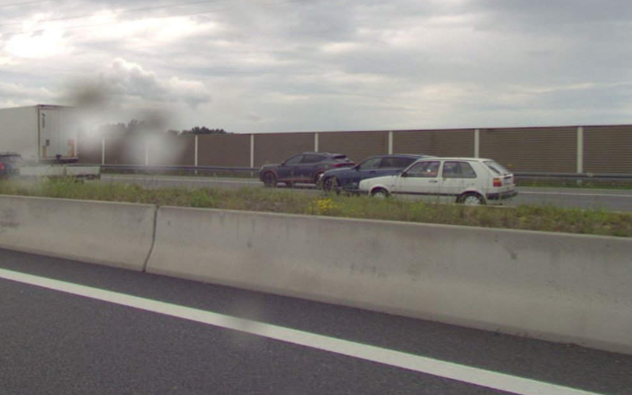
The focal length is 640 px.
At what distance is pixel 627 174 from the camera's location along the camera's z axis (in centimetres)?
3389

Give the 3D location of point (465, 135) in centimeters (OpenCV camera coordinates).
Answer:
(812, -343, 3765)

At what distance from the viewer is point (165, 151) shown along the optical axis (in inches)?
1900

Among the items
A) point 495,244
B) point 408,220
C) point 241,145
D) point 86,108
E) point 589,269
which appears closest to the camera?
point 589,269

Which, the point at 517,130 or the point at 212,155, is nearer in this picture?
the point at 517,130

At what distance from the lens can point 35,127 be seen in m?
30.9

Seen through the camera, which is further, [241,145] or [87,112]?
[241,145]

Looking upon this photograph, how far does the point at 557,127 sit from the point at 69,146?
81.8 ft

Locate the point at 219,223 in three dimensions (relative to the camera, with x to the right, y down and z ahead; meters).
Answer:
(-1.11, 0.29, 7.28)

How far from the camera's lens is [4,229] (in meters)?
9.50

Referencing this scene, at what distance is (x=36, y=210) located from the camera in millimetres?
9127

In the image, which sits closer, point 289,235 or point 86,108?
point 289,235

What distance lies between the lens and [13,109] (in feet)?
105

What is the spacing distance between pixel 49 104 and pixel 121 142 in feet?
66.4

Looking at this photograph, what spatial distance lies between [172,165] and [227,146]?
538 centimetres

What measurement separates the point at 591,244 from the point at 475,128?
3295 centimetres

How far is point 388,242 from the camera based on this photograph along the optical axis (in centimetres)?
621

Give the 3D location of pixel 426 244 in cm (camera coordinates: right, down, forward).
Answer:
(95, 40, 606)

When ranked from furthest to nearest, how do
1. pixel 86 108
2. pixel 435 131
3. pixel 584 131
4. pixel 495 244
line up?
pixel 435 131 → pixel 584 131 → pixel 86 108 → pixel 495 244

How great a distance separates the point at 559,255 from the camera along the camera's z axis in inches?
216

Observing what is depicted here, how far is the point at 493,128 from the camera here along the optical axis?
36.8 meters

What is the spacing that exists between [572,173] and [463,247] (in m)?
31.3

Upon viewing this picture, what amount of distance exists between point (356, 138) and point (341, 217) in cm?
3417
